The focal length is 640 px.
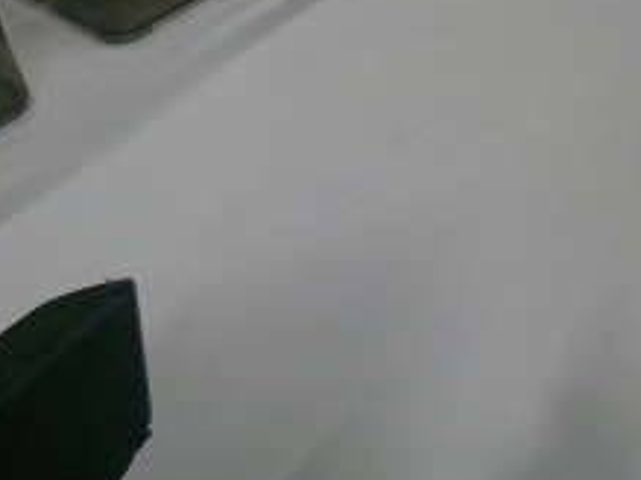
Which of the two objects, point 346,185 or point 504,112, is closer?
point 346,185

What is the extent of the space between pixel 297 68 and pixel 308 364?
0.369 feet

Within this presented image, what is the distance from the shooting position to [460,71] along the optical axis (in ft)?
0.715

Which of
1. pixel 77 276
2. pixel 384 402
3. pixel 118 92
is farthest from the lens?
pixel 118 92

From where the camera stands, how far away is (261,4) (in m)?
0.244

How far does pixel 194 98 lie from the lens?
208mm

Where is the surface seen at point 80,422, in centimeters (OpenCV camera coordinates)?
(-2.8, 2.1, 7.7)

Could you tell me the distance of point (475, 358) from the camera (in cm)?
14.6

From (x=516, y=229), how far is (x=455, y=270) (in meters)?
0.024

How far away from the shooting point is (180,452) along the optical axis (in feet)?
0.440

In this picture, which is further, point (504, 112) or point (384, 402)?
point (504, 112)

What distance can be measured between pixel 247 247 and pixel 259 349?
0.031 metres

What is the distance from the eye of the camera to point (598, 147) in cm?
19.2

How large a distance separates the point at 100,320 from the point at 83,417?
0.012 m

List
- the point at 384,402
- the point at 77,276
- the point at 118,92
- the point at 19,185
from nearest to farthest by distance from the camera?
the point at 384,402
the point at 77,276
the point at 19,185
the point at 118,92

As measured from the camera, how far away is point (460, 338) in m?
0.150

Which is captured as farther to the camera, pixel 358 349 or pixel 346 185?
pixel 346 185

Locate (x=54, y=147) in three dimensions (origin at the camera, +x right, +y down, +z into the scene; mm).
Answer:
(-76, -26, 194)

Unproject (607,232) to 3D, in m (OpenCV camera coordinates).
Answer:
(0.081, -0.002, 0.170)

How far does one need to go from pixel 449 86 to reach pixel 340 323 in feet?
0.330

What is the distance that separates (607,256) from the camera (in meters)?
0.165

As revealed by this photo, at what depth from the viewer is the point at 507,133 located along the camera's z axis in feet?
0.647

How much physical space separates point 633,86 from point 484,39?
56mm
